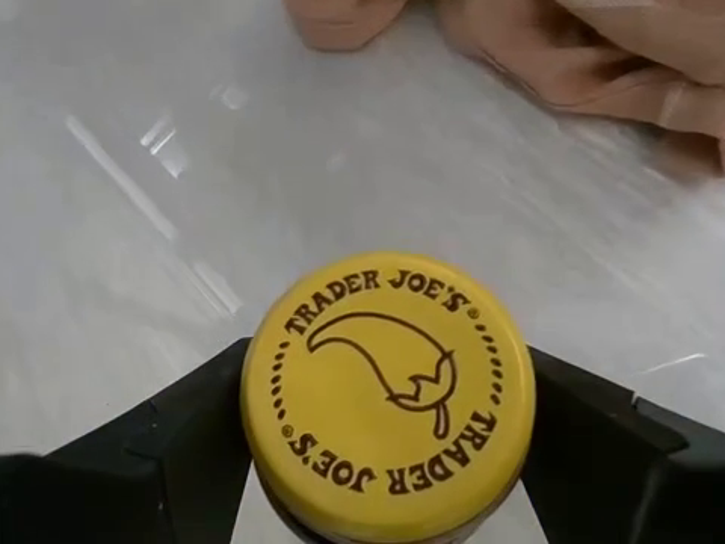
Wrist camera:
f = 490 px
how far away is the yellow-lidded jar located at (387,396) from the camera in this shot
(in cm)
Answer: I'd say 7.8 centimeters.
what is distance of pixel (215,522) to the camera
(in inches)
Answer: It's roughly 2.9 inches from the lens.
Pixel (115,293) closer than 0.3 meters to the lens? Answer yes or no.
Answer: Yes.
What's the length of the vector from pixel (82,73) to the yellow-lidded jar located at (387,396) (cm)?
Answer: About 30.3 centimeters.
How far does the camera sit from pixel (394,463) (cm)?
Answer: Pixel (394,463) sits about 7.3 centimeters away.
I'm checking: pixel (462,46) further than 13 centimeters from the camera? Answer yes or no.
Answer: Yes.
